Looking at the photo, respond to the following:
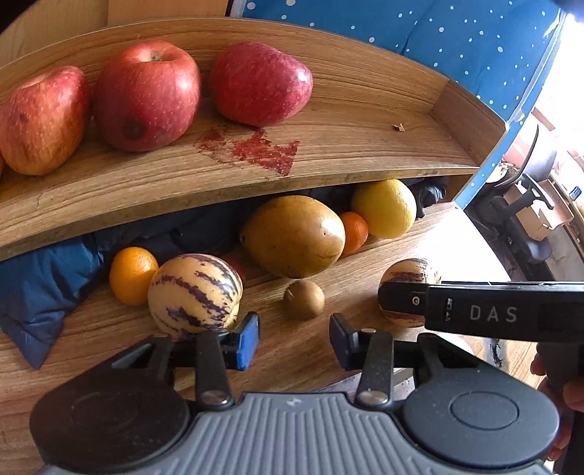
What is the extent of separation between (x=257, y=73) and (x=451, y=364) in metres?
0.170

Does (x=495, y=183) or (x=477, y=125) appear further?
(x=495, y=183)

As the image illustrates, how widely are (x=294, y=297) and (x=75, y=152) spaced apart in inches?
6.76

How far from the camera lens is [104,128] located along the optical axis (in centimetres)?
10.9

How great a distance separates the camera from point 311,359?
16.5cm

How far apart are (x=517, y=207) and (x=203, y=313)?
1.482 meters

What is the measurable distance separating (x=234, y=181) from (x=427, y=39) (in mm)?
291

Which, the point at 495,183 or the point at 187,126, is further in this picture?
the point at 495,183

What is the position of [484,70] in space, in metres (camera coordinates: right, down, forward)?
(0.265, -0.253, 0.239)

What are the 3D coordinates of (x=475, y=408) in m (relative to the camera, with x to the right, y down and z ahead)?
(0.043, 0.037, 0.046)

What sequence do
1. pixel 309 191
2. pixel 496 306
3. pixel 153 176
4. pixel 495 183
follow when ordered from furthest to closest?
pixel 495 183 → pixel 309 191 → pixel 153 176 → pixel 496 306

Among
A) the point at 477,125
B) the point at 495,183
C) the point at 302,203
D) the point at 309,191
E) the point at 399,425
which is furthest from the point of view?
the point at 495,183

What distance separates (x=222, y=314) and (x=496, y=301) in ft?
0.389

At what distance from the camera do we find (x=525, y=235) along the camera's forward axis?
3.378ft

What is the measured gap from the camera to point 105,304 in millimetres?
144

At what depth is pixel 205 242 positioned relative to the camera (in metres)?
0.173

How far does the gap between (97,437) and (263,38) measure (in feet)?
0.772

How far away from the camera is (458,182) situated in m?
0.300

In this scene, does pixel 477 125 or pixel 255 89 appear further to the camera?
pixel 477 125

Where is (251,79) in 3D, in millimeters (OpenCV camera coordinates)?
(-25, -102, 134)

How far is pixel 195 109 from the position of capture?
13.0 centimetres

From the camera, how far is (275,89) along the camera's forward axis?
0.461ft

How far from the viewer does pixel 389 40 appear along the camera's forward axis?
0.672 feet
